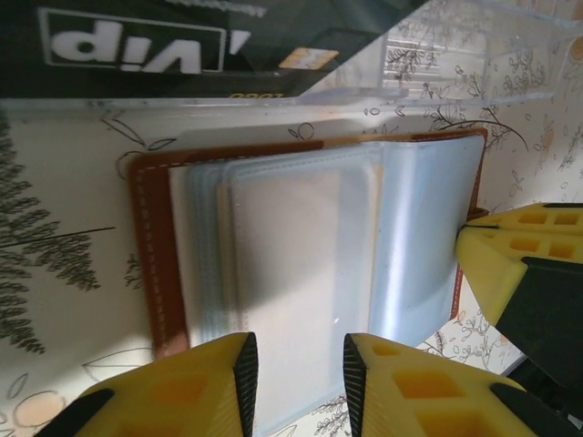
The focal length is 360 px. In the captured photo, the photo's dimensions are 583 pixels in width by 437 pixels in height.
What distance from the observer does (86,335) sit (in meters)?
0.091

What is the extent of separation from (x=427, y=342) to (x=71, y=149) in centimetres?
19.4

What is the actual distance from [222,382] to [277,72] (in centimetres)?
6.5

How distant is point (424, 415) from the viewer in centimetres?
5.7

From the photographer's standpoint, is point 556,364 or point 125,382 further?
point 556,364

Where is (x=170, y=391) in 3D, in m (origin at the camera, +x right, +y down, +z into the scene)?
(-0.025, 0.035, 0.072)

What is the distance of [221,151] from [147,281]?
4.0 centimetres

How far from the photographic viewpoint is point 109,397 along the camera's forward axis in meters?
0.062

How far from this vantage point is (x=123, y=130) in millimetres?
83

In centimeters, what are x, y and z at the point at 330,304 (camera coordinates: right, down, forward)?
(1.2, 2.9, 12.2)

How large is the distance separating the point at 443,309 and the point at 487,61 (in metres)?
0.120

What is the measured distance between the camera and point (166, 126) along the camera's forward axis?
0.088 m

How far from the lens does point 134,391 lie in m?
0.063

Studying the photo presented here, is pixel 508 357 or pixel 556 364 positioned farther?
pixel 508 357

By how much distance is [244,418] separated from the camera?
0.079 metres

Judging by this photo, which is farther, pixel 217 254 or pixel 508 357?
pixel 508 357

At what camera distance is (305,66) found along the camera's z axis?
7.9 cm

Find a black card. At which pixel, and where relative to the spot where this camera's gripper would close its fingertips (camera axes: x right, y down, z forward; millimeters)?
(137,40), offset (-26, -62, -39)
